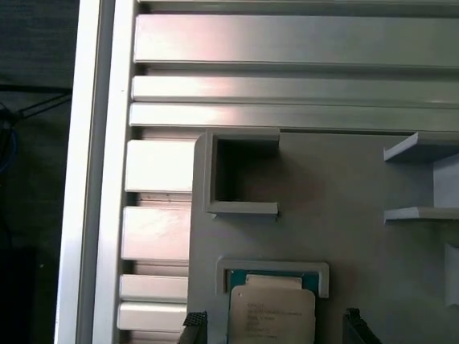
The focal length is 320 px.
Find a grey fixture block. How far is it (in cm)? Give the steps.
Position in the image: (458, 160)
Endpoints: (438, 133), (439, 218)
Span in pixels = sqrt((439 - 438)^2 + (218 - 133)^2) = 85 px
True span ≈ 3.8 cm
Depth = focal length * true span / span in pixels = 320 * 3.8 / 85 = 14.3 cm
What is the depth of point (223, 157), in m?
0.16
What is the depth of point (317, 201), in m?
0.18
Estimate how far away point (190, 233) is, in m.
0.18
